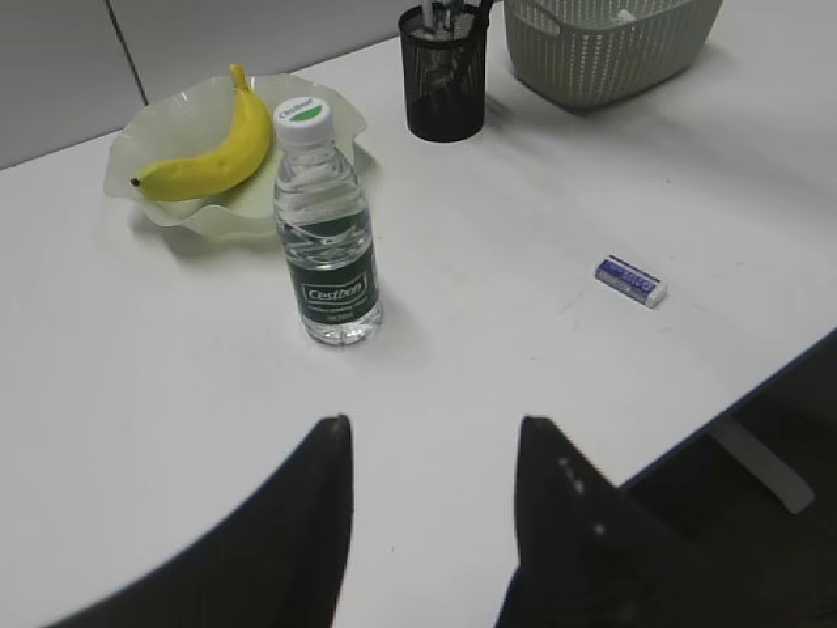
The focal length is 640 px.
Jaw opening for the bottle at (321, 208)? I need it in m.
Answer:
Best guess: 0.056 m.
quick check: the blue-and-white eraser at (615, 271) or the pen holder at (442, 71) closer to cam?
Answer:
The blue-and-white eraser sits closer.
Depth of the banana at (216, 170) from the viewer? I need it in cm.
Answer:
Roughly 54.0 cm.
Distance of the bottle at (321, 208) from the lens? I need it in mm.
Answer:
Roughly 370 mm.
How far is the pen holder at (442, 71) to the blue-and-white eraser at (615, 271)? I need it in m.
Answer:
approx 0.237 m
